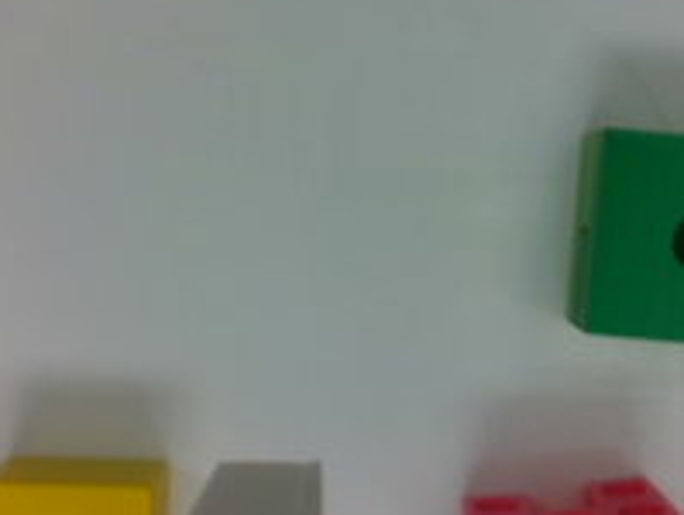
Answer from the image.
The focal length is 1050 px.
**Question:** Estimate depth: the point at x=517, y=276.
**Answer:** The point at x=517, y=276 sits about 0.272 metres away.

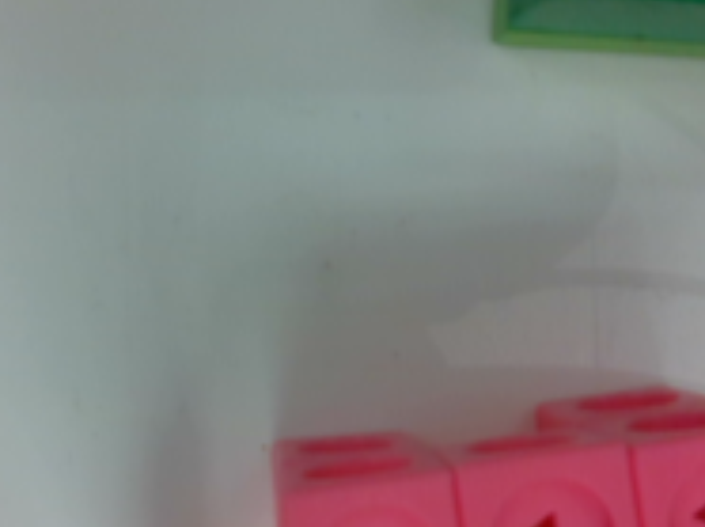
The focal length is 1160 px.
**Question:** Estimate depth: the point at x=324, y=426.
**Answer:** The point at x=324, y=426 sits about 0.148 metres away.

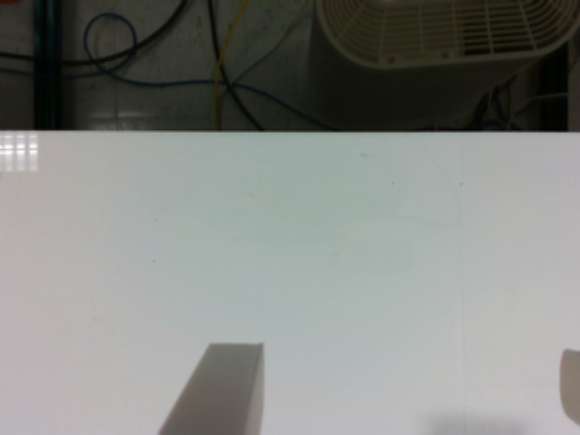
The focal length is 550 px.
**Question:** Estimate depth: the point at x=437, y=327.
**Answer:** The point at x=437, y=327 sits about 0.318 metres away.

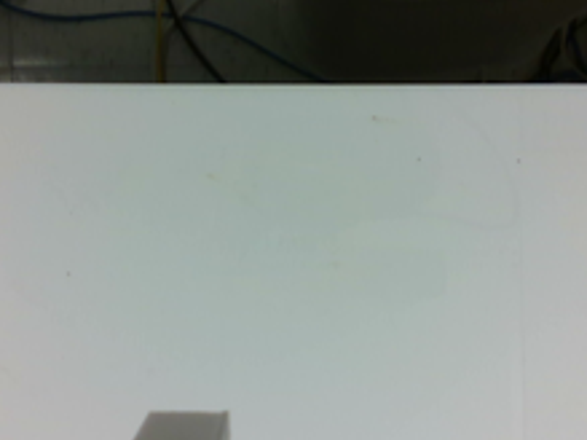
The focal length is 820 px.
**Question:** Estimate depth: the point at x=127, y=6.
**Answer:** The point at x=127, y=6 sits about 1.169 metres away.

